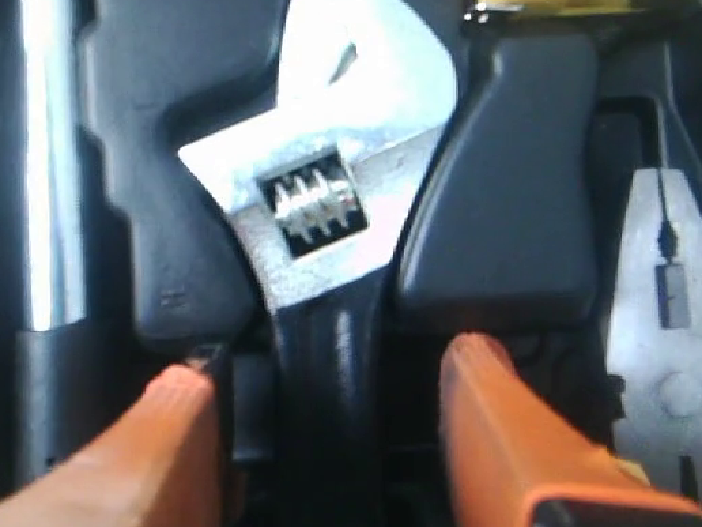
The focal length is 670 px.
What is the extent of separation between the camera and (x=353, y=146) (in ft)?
0.367

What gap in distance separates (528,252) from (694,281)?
0.110 feet

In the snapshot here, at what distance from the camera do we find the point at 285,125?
0.364 feet

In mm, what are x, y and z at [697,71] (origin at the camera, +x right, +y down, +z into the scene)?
(63, -35, 122)

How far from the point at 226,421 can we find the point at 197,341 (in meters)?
0.014

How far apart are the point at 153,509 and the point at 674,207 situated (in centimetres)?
10.1

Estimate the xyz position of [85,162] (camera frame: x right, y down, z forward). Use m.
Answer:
(-0.045, -0.017, 0.113)

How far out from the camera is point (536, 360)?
0.414 ft

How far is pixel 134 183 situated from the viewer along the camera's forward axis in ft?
0.361

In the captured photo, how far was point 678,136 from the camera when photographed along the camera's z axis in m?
0.128

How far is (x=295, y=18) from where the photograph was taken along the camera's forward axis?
11.0cm

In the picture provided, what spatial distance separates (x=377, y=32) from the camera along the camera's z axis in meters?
0.111

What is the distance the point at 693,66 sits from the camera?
123mm

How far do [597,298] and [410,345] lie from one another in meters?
0.035

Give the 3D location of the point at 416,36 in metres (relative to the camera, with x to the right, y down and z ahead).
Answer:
(0.011, -0.039, 0.112)

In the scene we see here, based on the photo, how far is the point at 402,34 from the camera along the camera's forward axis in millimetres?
112

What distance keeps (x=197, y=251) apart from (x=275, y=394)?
0.091ft

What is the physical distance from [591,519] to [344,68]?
0.076 meters
